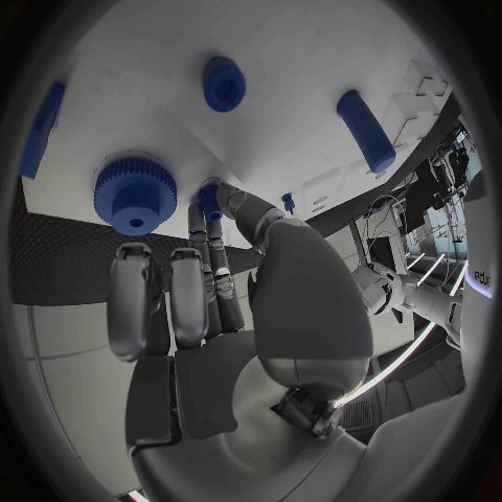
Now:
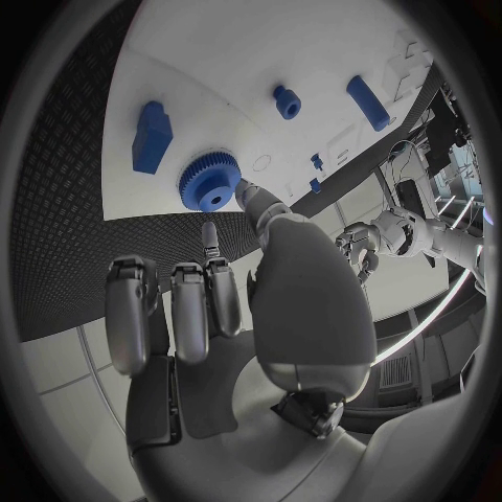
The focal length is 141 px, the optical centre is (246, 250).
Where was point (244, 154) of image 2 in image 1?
[184, 172]
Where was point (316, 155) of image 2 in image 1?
[288, 194]
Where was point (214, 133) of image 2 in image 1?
[133, 131]
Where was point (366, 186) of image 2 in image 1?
[338, 238]
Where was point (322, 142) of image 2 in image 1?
[298, 181]
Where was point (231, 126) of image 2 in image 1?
[157, 124]
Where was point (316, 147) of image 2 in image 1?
[289, 186]
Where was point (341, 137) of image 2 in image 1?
[321, 180]
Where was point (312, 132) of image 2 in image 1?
[284, 163]
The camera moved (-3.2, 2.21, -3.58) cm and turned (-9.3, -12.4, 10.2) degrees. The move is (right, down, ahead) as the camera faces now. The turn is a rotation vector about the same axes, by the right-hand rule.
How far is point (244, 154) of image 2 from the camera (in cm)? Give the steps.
In image 1: (184, 172)
Lens distortion: too large to triangulate
Depth by eye ≈ 12.3 cm
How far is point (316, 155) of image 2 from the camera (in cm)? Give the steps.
In image 1: (288, 194)
Lens distortion: too large to triangulate
Depth by eye ≈ 18.0 cm
